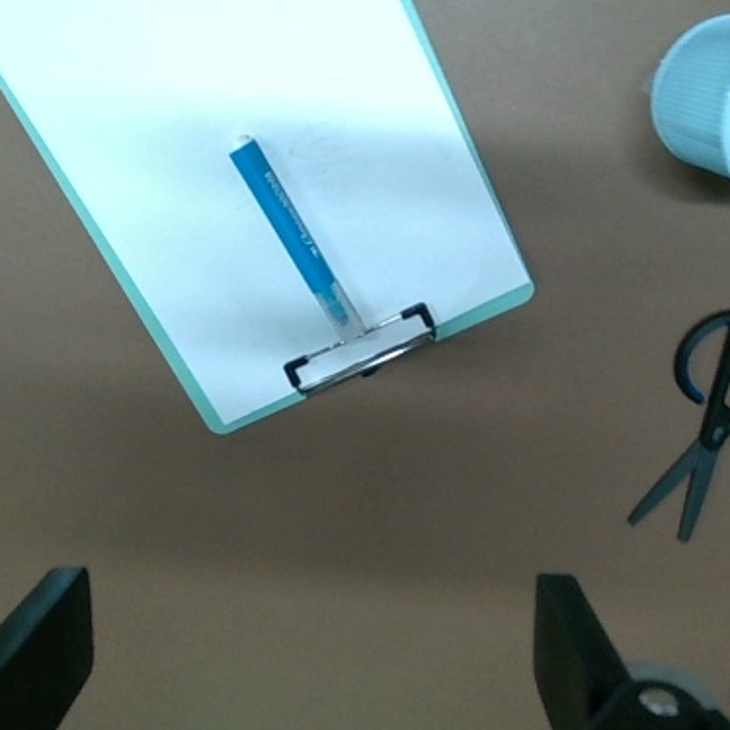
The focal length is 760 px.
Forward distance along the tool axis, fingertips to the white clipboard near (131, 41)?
26.5 centimeters
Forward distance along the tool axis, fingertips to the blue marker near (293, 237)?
27.4 centimeters
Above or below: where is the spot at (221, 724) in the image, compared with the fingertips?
Below
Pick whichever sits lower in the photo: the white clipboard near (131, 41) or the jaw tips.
The jaw tips
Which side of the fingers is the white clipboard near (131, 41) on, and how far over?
Left: 11.5 centimeters
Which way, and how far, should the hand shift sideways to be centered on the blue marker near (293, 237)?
Left: 3.0 centimeters
